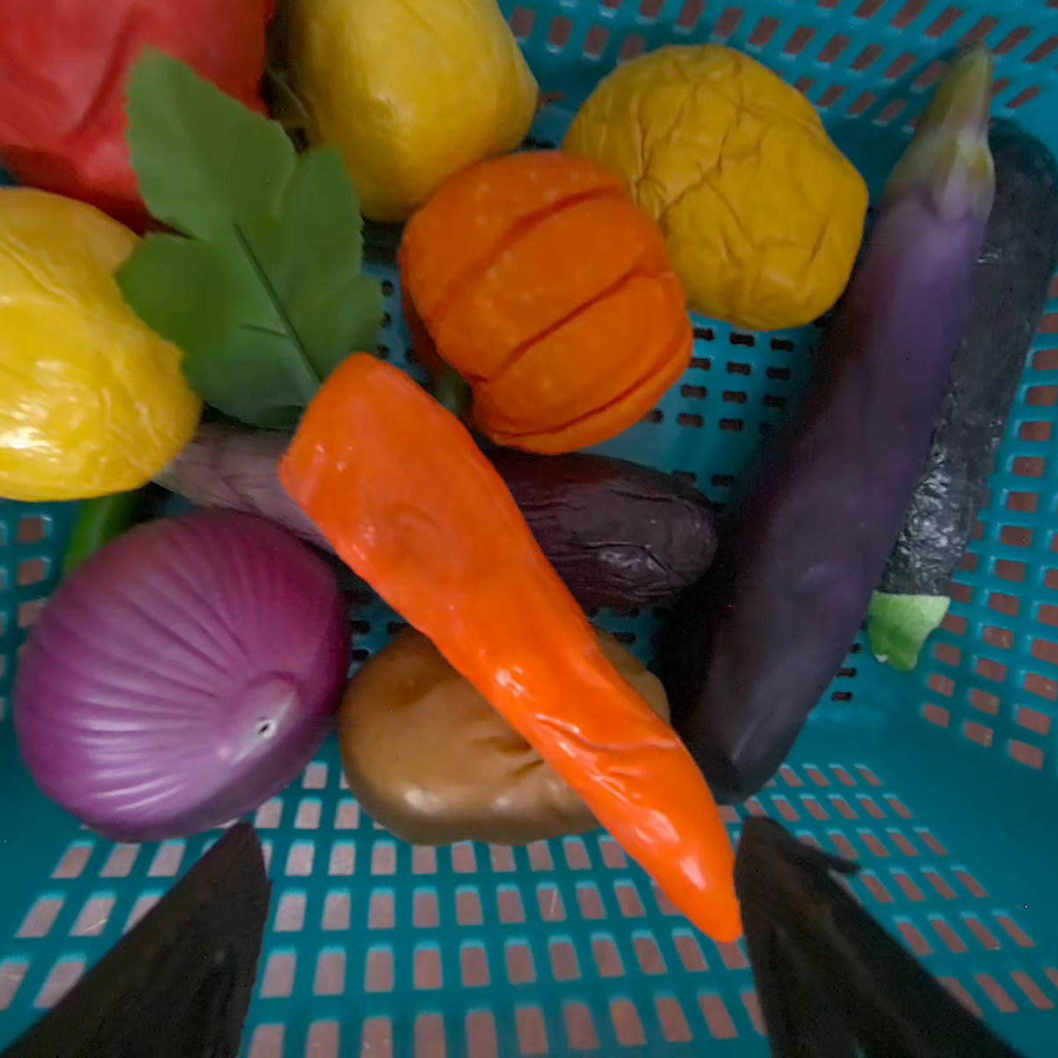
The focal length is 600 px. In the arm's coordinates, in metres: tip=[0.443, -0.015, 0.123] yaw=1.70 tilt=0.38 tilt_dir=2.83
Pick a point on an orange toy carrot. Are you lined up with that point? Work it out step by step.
Orange toy carrot: at (467, 587)
Spot straight below the gripper: (458, 713)
Offset right in the image ≈ 0.000 m
Offset up in the image ≈ 0.035 m
Image right, in the arm's axes = (cos(yaw), sin(yaw)) = (cos(1.70), sin(1.70)) = (-0.129, 0.992)
Image up, in the arm's axes = (-sin(yaw), cos(yaw)) = (-0.992, -0.129)
Move = offset right × image right + offset up × image up = 0.000 × (-0.129, 0.992) + 0.035 × (-0.992, -0.129) = (-0.035, -0.005) m
New position = tip + move = (0.443, -0.015) + (-0.035, -0.005) = (0.408, -0.020) m
Distance to move = √((-0.035)² + (-0.005)²) = 0.035 m
Lined up (within 0.02 m)? 0.035 ≥ 0.02, so no
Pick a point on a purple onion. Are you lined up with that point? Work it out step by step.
Purple onion: at (175, 677)
Spot straight below the gripper: (458, 713)
Offset right in the image ≈ -0.061 m
Offset up in the image ≈ 0.014 m
Image right, in the arm's axes = (cos(yaw), sin(yaw)) = (cos(1.70), sin(1.70)) = (-0.129, 0.992)
Image up, in the arm's axes = (-sin(yaw), cos(yaw)) = (-0.992, -0.129)
Move = offset right × image right + offset up × image up = -0.061 × (-0.129, 0.992) + 0.014 × (-0.992, -0.129) = (-0.006, -0.062) m
New position = tip + move = (0.443, -0.015) + (-0.006, -0.062) = (0.437, -0.077) m
Distance to move = √((-0.006)² + (-0.062)²) = 0.062 m
Lined up (within 0.02 m)? 0.062 ≥ 0.02, so no
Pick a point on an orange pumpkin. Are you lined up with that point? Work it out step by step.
Orange pumpkin: at (540, 302)
Spot straight below the gripper: (458, 713)
Offset right in the image ≈ 0.019 m
Offset up in the image ≈ 0.088 m
Image right, in the arm's axes = (cos(yaw), sin(yaw)) = (cos(1.70), sin(1.70)) = (-0.129, 0.992)
Image up, in the arm's axes = (-sin(yaw), cos(yaw)) = (-0.992, -0.129)
Move = offset right × image right + offset up × image up = 0.019 × (-0.129, 0.992) + 0.088 × (-0.992, -0.129) = (-0.090, 0.007) m
New position = tip + move = (0.443, -0.015) + (-0.090, 0.007) = (0.353, -0.008) m
Distance to move = √((-0.090)² + 0.007²) = 0.090 m
Lined up (within 0.02 m)? 0.090 ≥ 0.02, so no
